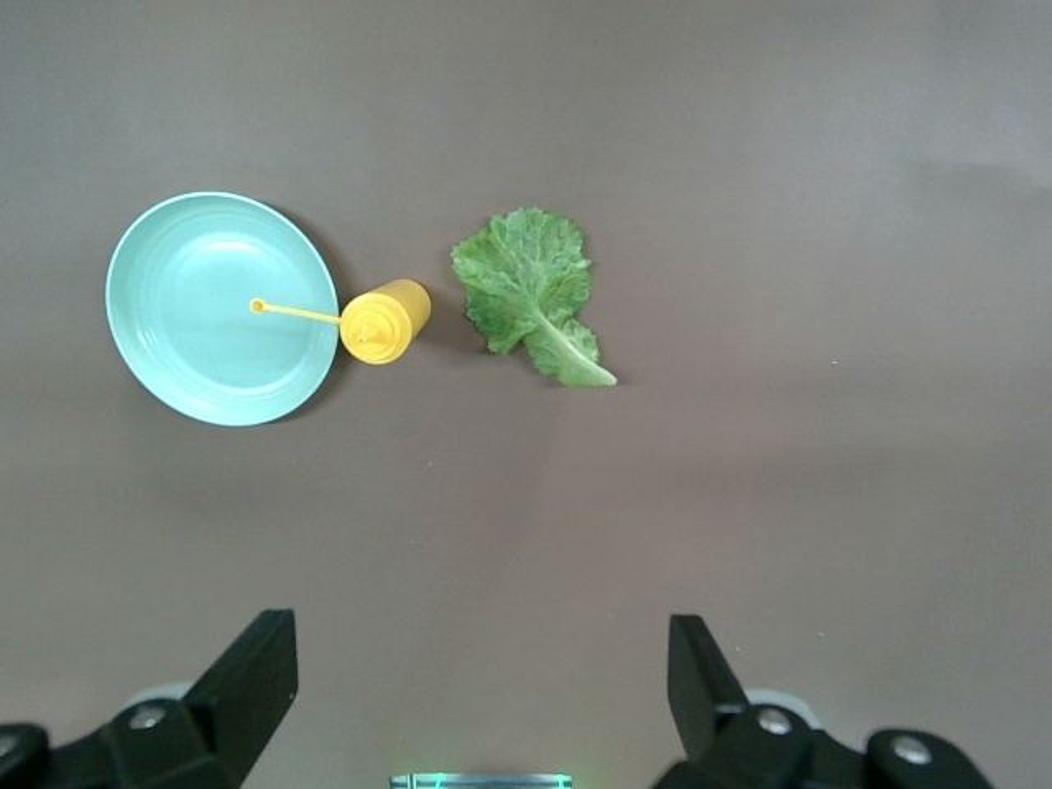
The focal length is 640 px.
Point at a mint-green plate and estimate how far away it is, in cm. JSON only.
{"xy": [206, 253], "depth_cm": 54.5}
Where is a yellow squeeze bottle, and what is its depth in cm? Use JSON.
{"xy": [382, 321], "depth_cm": 41.4}
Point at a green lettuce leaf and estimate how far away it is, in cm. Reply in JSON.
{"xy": [523, 275], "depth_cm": 53.6}
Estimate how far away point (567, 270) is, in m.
0.536
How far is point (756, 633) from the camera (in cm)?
64.0
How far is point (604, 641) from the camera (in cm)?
64.3
